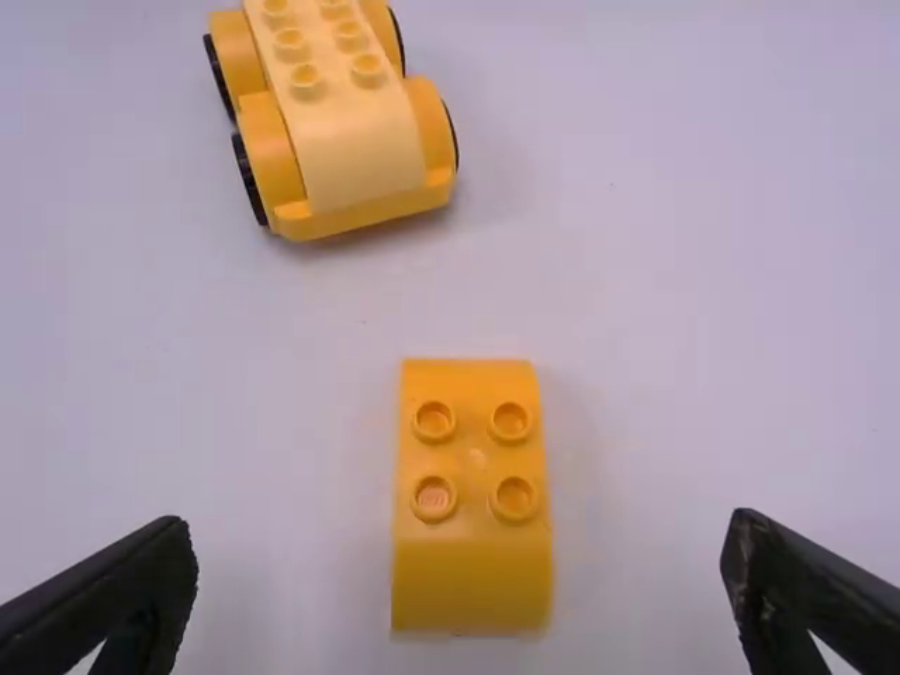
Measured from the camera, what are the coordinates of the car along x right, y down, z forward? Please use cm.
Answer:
-2.8, -5.8, 13.9
